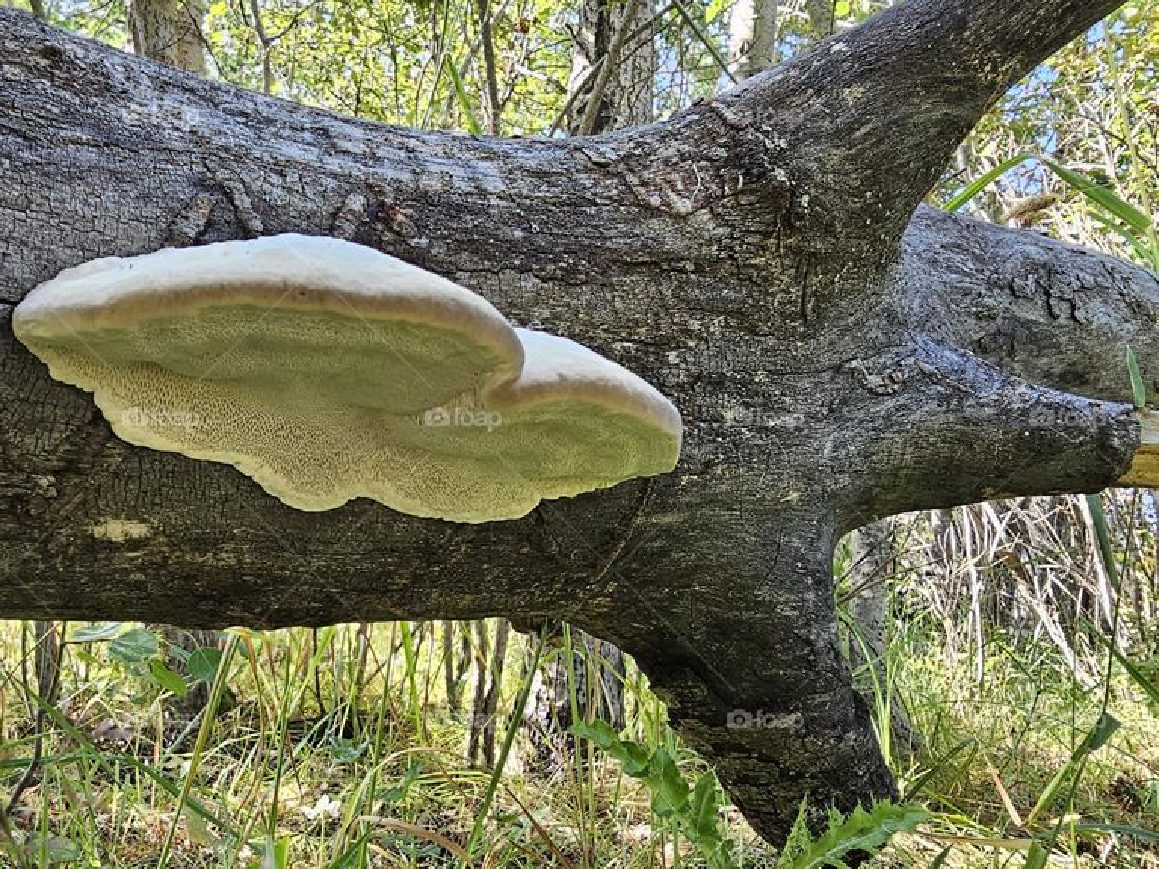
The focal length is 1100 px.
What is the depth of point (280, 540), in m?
0.421
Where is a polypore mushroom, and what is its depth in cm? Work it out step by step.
Pixel: (343, 380)
Edges: (17, 307), (679, 448)
Size in the image = √((679 - 17)² + (448 - 307)²) = 677 px
Real size ≈ 22.0 cm
Distance = focal length · real size / size in the image = 1100 · 22.0 / 677 = 35.7 cm
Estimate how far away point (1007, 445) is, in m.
0.520
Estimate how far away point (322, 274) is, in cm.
31.0
